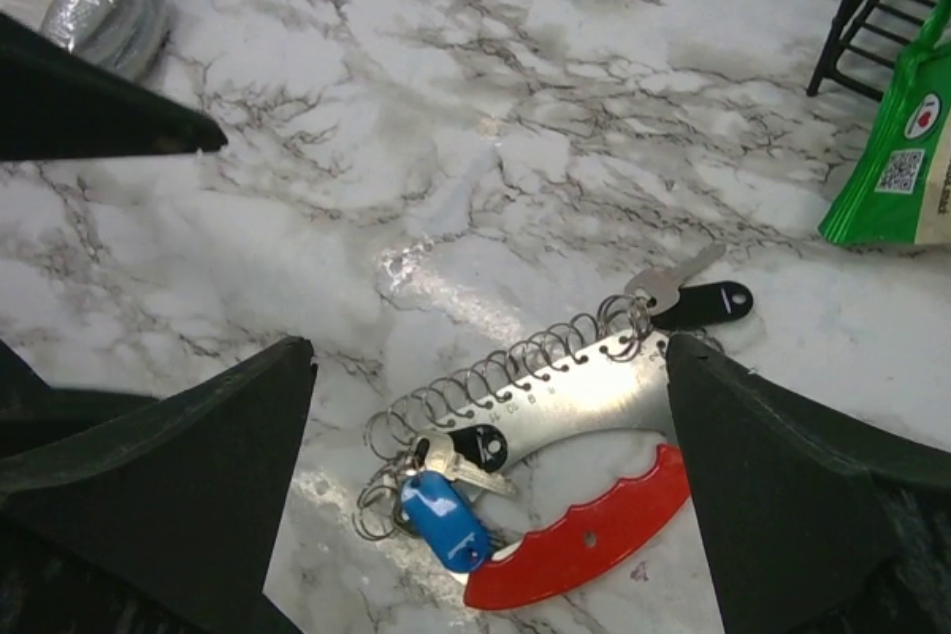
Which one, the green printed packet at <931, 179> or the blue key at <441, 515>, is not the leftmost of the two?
the green printed packet
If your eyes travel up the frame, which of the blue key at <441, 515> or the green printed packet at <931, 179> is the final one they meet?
the green printed packet
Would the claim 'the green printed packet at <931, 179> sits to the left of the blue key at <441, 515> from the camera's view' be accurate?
no
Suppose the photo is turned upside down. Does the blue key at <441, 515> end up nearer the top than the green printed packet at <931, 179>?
yes
